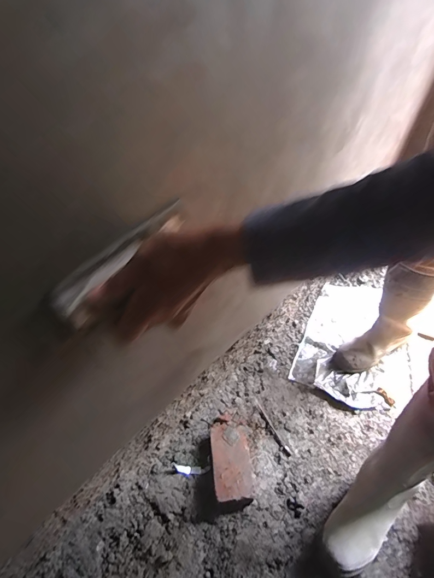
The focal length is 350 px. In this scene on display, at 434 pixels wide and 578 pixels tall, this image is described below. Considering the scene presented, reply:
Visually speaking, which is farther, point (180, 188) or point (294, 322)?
point (294, 322)

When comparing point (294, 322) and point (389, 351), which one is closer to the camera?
point (389, 351)

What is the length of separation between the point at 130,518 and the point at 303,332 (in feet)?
2.20

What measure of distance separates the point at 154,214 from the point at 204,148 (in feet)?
0.28

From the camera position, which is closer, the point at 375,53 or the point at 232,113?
the point at 232,113

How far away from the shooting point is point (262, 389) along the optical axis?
3.194 ft

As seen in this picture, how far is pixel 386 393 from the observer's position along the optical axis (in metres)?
0.97

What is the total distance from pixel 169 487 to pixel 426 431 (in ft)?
1.82

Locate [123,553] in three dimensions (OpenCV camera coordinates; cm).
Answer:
(-19.5, 55.3, 73.1)

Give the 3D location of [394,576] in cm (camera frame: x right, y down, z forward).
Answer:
(35.1, 56.6, 69.0)

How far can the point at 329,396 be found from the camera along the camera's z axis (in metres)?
0.95

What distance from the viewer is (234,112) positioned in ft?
1.21

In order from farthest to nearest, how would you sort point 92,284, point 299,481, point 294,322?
point 294,322 → point 299,481 → point 92,284

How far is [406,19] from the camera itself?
537mm

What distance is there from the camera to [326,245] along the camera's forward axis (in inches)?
12.77

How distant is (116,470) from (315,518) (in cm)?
44.4

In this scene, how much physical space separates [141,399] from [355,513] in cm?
49.3

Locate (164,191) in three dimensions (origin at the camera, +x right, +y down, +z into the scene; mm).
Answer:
(-53, -98, 353)

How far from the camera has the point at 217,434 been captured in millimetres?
864

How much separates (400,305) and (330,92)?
23.04 inches

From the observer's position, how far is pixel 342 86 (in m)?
0.51

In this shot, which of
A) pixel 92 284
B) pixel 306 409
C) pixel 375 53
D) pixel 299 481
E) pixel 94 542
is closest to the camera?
pixel 92 284

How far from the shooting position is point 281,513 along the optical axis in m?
0.77
